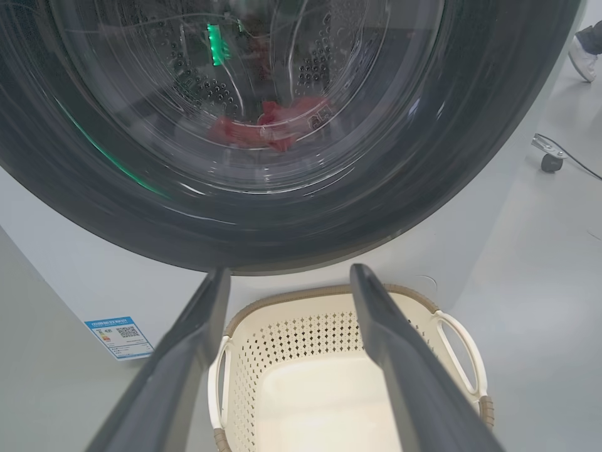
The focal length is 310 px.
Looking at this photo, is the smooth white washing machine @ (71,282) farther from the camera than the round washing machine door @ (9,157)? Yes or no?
yes

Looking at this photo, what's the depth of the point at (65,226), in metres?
The camera is 0.295 m from the point at (65,226).

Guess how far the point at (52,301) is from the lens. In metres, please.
It's 0.580 m away.

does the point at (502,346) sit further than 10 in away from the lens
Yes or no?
yes

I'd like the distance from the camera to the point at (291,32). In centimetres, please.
Around 29.0 cm.

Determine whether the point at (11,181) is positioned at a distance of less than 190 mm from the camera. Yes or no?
no

